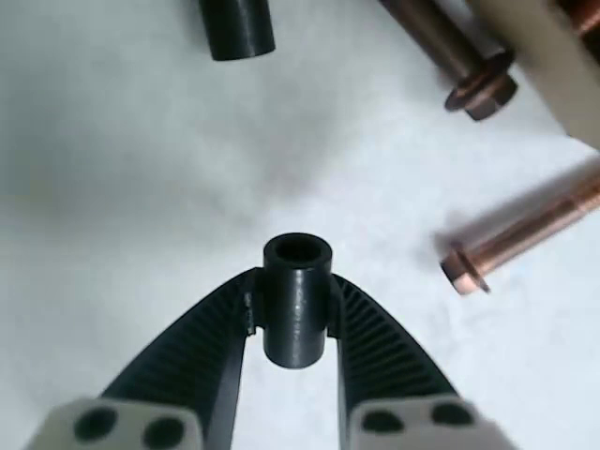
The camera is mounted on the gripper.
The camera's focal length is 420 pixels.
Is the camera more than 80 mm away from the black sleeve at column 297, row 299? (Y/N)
Y.
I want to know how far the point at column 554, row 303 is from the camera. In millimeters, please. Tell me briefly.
About 162 mm from the camera.
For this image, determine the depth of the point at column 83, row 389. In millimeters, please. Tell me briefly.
Somewhere near 205 mm.
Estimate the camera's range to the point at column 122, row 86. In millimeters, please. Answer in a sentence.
It's roughly 130 mm from the lens.
